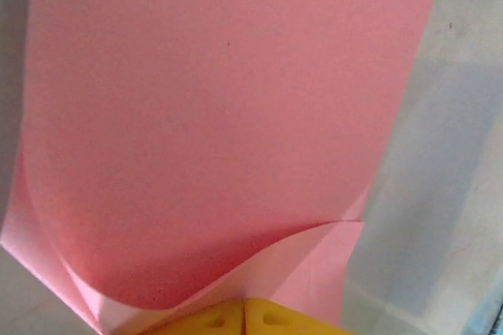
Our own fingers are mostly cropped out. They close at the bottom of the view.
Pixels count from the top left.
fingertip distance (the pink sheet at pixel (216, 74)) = 5.6 centimeters
